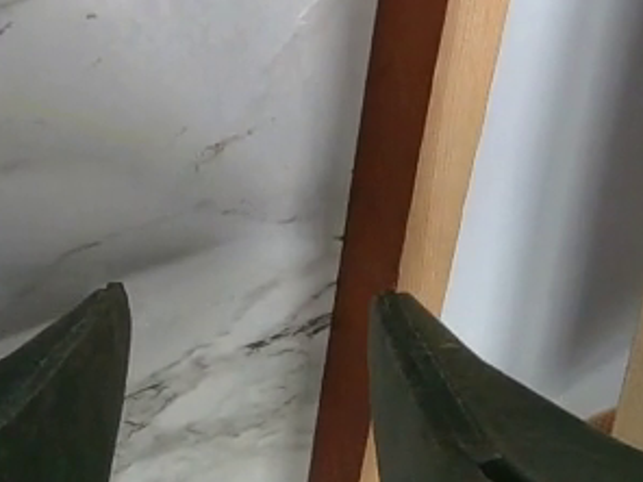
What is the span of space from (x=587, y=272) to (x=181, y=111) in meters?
0.139

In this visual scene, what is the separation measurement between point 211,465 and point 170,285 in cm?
5.4

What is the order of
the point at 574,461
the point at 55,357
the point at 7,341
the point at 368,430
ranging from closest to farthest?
1. the point at 574,461
2. the point at 55,357
3. the point at 7,341
4. the point at 368,430

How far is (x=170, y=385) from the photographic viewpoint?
177 millimetres

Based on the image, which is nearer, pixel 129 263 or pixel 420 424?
pixel 420 424

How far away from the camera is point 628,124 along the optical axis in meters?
0.216

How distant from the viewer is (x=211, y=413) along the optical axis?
0.188 metres

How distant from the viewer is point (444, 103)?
15.1 cm

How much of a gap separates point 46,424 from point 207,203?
0.228 feet

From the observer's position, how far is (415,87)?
152mm

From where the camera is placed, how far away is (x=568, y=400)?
270 millimetres

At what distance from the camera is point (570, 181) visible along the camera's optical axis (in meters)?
0.214

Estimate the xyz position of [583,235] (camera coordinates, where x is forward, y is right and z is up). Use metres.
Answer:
(0.229, 0.069, 0.002)

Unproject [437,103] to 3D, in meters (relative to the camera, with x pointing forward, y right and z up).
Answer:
(0.150, 0.020, 0.024)

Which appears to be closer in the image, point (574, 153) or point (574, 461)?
point (574, 461)

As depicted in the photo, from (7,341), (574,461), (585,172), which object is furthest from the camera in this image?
(585,172)

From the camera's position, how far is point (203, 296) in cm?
17.0

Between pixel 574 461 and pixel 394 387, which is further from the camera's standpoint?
pixel 394 387

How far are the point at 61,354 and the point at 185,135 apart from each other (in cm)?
5.4

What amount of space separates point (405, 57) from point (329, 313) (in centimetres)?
6.4

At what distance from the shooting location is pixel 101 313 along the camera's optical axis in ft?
0.419

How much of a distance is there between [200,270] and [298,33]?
49mm

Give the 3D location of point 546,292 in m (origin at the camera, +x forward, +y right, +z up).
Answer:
(0.234, 0.061, -0.014)
